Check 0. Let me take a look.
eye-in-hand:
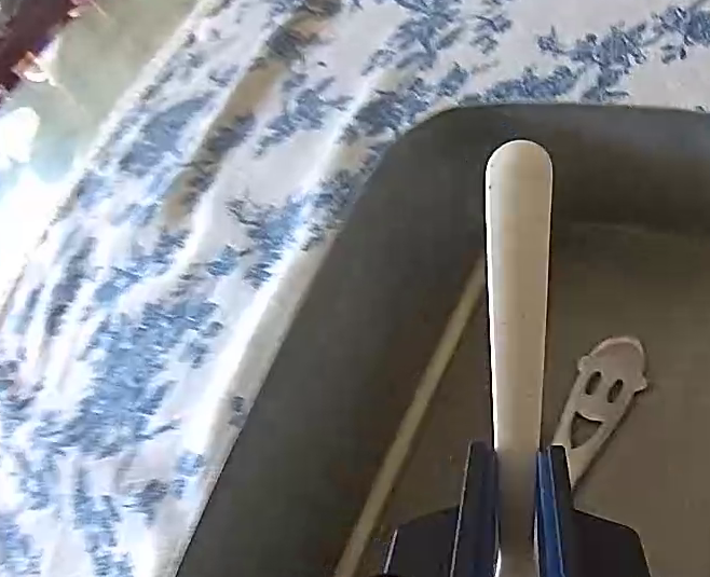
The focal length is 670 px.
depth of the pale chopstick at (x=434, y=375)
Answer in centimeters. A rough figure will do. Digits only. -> 20
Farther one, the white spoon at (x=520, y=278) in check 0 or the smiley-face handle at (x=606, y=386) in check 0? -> smiley-face handle
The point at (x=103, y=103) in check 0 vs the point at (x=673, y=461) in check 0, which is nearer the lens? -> point at (x=673, y=461) in check 0
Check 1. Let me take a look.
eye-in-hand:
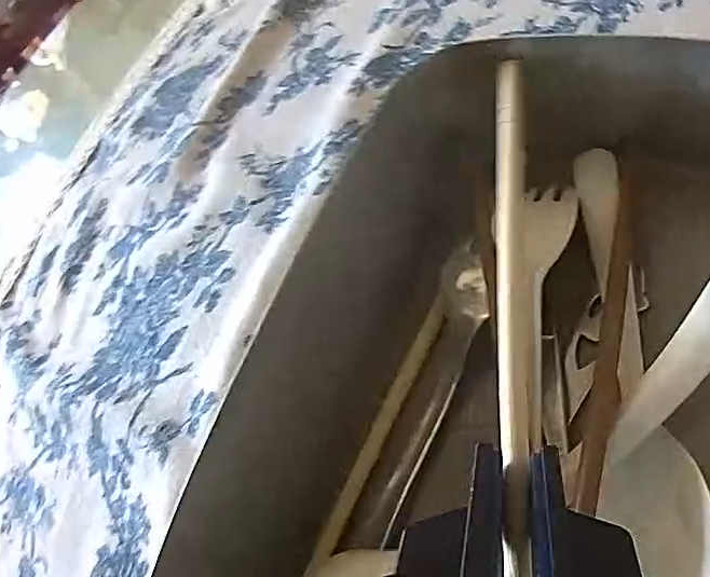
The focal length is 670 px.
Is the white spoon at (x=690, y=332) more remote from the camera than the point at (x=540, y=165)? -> No
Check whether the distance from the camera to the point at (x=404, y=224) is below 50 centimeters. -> Yes
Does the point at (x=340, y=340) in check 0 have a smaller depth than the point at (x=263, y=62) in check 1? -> Yes
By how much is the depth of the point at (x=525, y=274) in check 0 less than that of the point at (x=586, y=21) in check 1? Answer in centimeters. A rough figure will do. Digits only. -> 12
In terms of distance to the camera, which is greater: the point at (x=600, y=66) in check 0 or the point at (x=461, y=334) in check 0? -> point at (x=600, y=66) in check 0
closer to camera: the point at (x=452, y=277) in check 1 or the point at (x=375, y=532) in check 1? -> point at (x=375, y=532) in check 1
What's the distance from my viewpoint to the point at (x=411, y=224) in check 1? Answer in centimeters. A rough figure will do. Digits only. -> 21
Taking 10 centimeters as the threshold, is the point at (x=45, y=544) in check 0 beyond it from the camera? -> Yes
